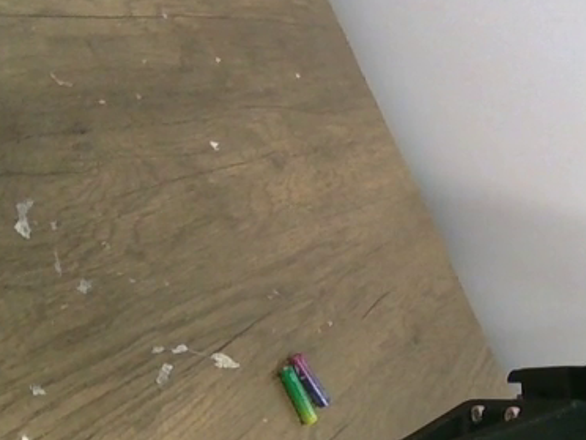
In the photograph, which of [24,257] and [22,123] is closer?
[24,257]

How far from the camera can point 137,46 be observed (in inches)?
17.49

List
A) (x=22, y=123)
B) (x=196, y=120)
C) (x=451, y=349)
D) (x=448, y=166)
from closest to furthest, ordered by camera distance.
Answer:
1. (x=22, y=123)
2. (x=196, y=120)
3. (x=451, y=349)
4. (x=448, y=166)

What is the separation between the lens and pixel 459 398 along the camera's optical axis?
624mm

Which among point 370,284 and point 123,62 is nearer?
point 123,62

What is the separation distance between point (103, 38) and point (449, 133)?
45.9 centimetres

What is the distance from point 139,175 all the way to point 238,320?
4.51 inches

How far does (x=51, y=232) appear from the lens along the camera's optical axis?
332mm

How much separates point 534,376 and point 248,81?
0.375 m

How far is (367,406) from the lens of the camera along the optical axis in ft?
1.618

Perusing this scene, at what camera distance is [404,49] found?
2.484 feet

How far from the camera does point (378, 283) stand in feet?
1.910

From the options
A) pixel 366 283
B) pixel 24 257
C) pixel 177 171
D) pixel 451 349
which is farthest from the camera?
pixel 451 349

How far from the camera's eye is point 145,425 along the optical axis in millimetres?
329

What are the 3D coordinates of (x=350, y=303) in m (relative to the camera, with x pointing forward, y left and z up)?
(0.529, -0.050, -0.072)

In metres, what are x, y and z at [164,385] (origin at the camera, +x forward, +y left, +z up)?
(0.349, 0.073, -0.095)

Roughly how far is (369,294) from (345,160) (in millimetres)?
141

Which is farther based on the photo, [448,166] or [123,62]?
[448,166]

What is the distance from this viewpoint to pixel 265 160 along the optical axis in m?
0.511

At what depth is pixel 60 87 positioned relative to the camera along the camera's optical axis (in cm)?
37.5

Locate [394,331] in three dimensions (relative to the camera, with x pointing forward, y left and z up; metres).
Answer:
(0.569, -0.095, -0.105)

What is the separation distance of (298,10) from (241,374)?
1.364ft

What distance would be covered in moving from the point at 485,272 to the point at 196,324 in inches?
19.31
